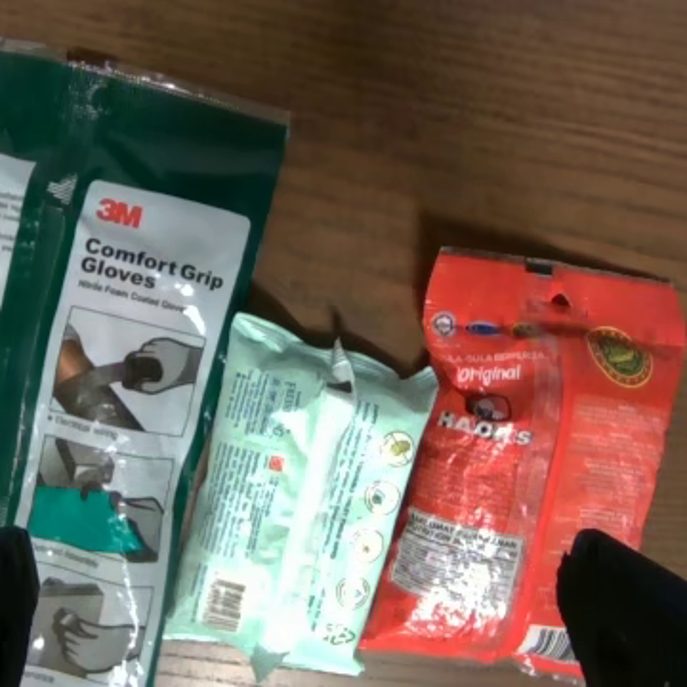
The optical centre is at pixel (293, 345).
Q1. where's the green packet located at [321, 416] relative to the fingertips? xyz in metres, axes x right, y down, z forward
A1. [0.011, -0.007, 0.130]

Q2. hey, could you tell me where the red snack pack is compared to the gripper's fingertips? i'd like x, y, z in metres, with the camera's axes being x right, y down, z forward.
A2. [0.098, -0.037, 0.136]

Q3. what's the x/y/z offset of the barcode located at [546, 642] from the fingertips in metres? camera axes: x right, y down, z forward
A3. [0.097, 0.079, 0.139]

